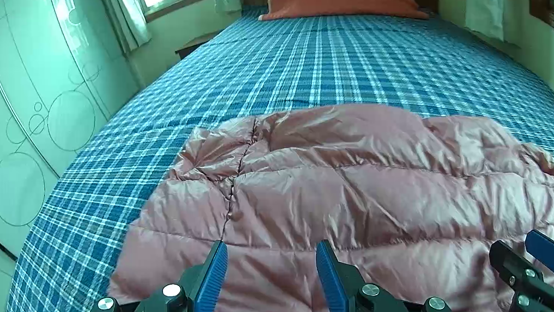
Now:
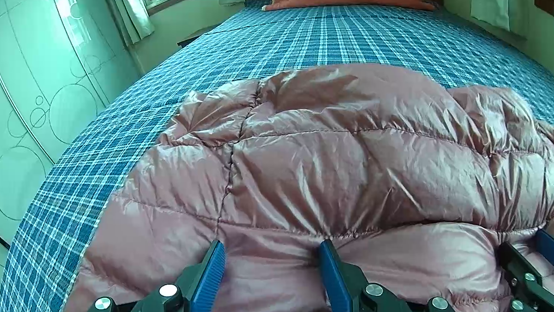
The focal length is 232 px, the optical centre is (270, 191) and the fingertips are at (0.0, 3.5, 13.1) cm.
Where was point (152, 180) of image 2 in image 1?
[164, 211]
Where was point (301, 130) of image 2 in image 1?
[291, 167]
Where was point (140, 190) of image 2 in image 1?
[154, 219]
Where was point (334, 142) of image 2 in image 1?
[319, 175]
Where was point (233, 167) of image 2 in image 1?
[232, 198]
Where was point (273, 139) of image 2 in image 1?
[268, 173]
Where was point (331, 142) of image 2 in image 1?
[316, 174]
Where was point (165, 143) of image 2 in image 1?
[173, 178]
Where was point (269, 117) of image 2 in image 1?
[265, 154]
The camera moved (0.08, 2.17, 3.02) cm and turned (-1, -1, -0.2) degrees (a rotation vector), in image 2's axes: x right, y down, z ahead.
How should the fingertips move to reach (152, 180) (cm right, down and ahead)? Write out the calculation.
In image 1: (164, 211)
Lens distortion: too large to triangulate
Estimated depth ≈ 14.7 cm
Right of the camera ≈ -8.3 cm
Down from the camera ≈ -0.8 cm
From the fingertips = (right, down, depth) - fingertips = (-8.3, -0.8, 14.7) - (0.0, 3.5, 13.1) = (-8.3, -4.3, 1.6) cm
Between the fingers? no
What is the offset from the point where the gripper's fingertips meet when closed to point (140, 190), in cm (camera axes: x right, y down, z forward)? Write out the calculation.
In image 1: (154, 219)
Lens distortion: too large to triangulate
Estimated depth ≈ 14.4 cm
Right of the camera ≈ -9.1 cm
Down from the camera ≈ -0.1 cm
From the fingertips = (right, down, depth) - fingertips = (-9.1, -0.1, 14.4) - (0.0, 3.5, 13.1) = (-9.1, -3.6, 1.3) cm
Between the fingers? no
